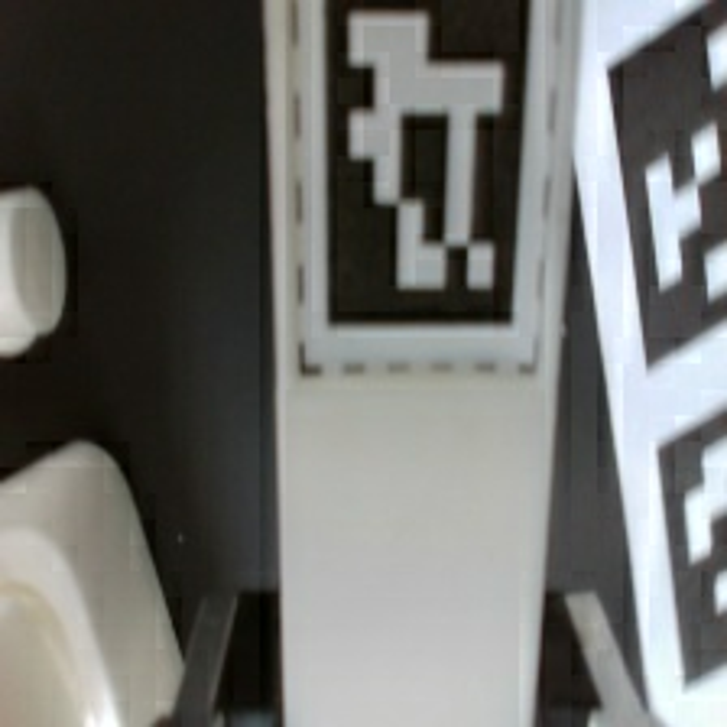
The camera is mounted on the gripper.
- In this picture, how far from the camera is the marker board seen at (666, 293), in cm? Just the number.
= 13.9
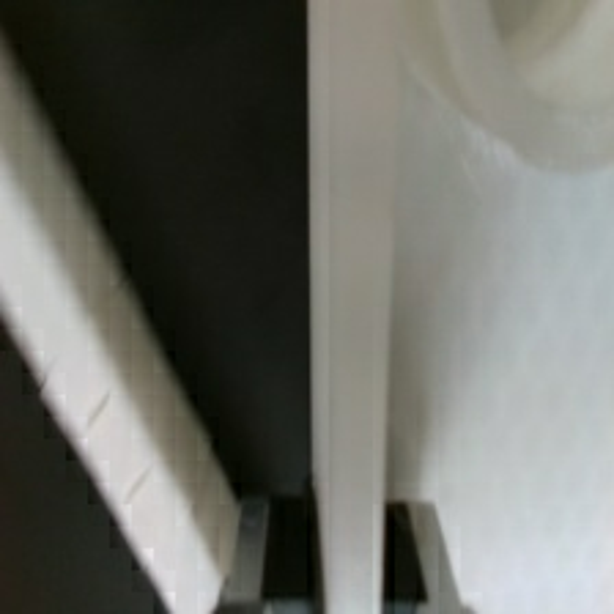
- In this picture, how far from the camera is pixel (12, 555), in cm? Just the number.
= 18.4
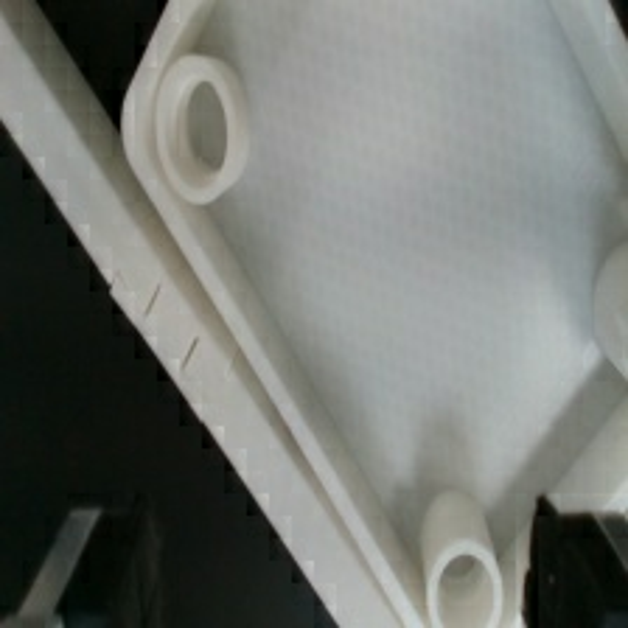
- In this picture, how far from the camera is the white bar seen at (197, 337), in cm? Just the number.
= 19.4
